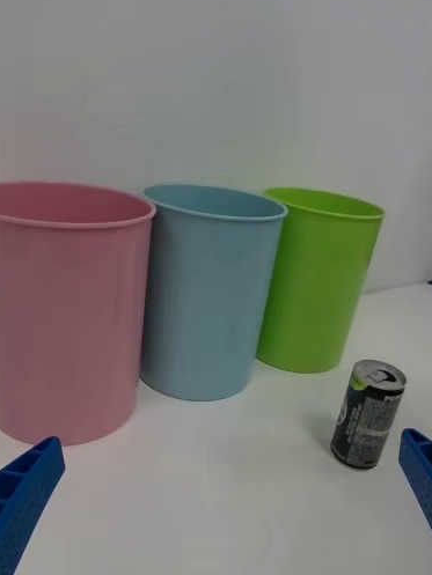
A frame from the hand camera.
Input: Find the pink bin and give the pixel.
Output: (58, 309)
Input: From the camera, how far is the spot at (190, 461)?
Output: 42.7cm.
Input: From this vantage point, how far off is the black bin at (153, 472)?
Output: I don't see any black bin in this image.
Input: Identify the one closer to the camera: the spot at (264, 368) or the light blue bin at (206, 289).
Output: The light blue bin at (206, 289).
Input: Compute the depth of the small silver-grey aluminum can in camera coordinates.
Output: 41.6cm.
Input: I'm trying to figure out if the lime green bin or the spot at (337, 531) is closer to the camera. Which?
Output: The spot at (337, 531).
